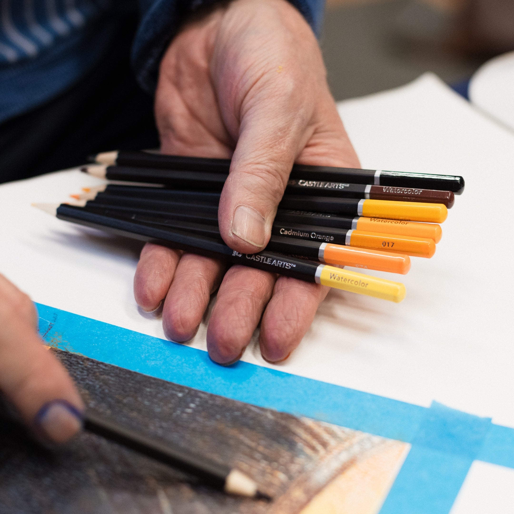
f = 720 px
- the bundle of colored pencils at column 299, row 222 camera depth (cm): 31
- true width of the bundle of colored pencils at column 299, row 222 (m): 0.05
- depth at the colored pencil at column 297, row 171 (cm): 33
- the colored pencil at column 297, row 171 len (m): 0.17
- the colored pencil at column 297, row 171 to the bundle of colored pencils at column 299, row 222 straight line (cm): 3
